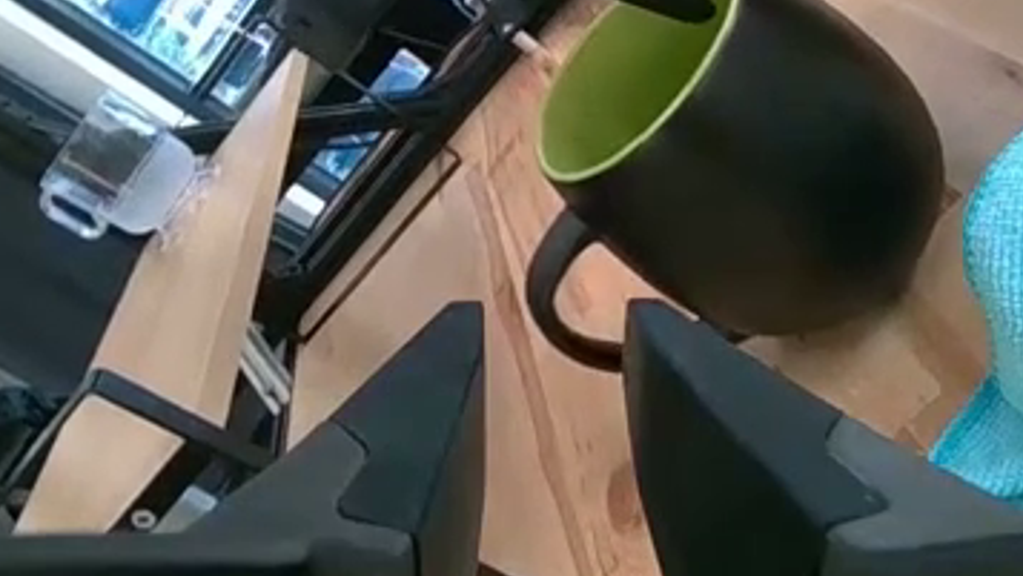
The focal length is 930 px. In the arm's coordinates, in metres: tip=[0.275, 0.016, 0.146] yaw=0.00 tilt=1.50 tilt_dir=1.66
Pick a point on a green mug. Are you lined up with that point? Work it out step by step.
Green mug: pixel (780, 156)
Going straight down, the gripper lands: below the picture
Gap right in the picture ~ 0.012 m
Gap up in the picture ~ 0.142 m
Picture right, in the arm's axes = (cos(yaw), sin(yaw)) = (cos(0.00), sin(0.00)) = (1.000, 0.000)
Picture up, in the arm's axes = (-sin(yaw), cos(yaw)) = (0.000, 1.000)
Move = gap right * picture right + gap up * picture up = 0.012 * (1.000, 0.000) + 0.142 * (0.000, 1.000) = (0.012, 0.142) m
Target = tip + move = (0.275, 0.016) + (0.012, 0.142) = (0.287, 0.158) m
Distance to move = sqrt(0.012**2 + 0.142**2) = 0.143 m
Lined up (within 0.02 m)? 0.143 >= 0.02, so no
